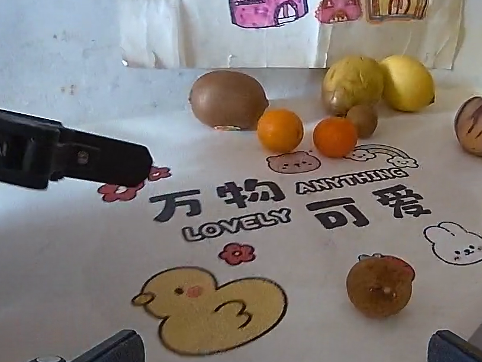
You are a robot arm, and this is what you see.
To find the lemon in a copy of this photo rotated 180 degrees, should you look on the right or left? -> left
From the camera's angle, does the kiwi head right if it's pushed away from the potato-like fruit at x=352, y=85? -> no
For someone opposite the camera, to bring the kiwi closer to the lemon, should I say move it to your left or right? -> left
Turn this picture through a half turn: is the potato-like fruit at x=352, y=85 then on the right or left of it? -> left
